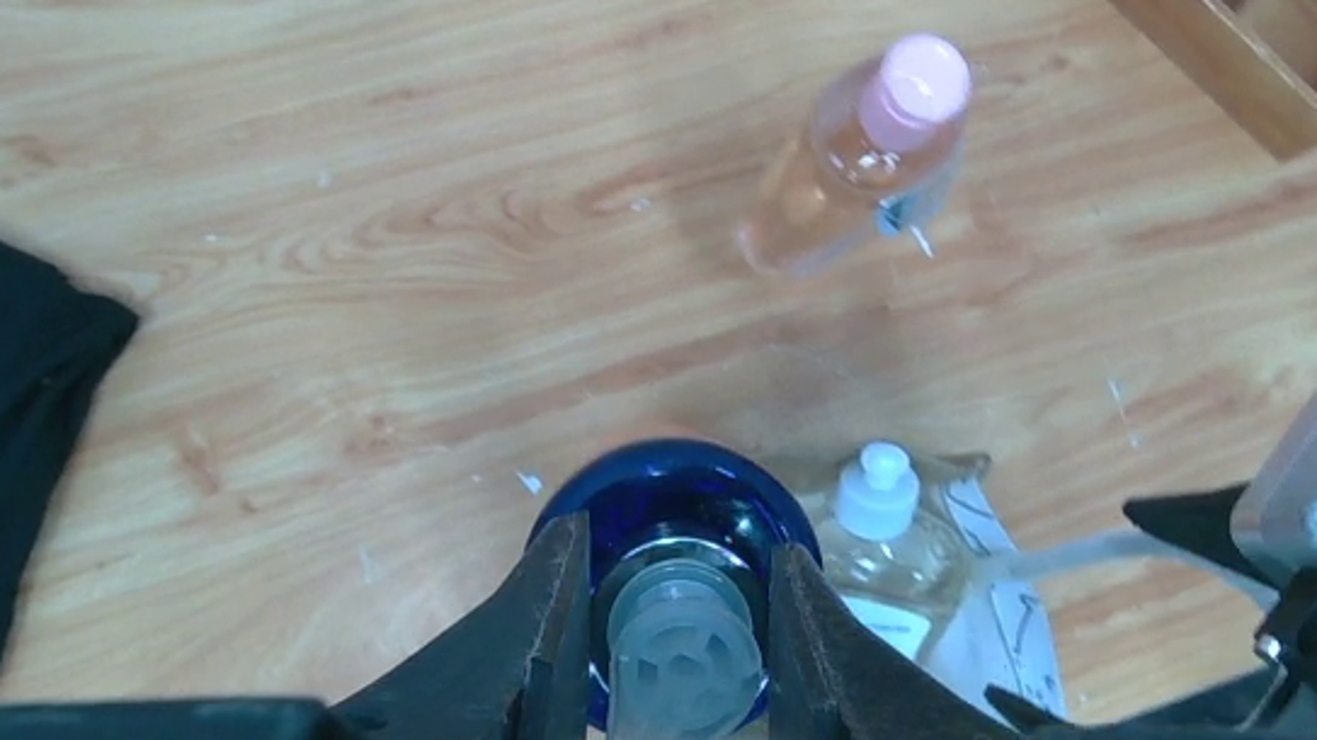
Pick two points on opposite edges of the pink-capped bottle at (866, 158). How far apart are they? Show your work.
Actual size ≈ 6.6 cm
Endpoints: (795, 134), (949, 187)
Size in the image = √((949 − 795)² + (187 − 134)²) = 163 px
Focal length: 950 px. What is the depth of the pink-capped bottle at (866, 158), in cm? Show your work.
Distance = focal length × actual size ÷ size in the image = 950 × 6.6 ÷ 163 = 38.5 cm
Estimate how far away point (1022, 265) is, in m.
0.54
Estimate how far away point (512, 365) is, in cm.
50.0
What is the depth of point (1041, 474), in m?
0.53
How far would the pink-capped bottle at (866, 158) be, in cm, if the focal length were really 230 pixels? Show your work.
Distance = focal length × actual size ÷ size in the image = 230 × 6.6 ÷ 163 = 9.3 cm
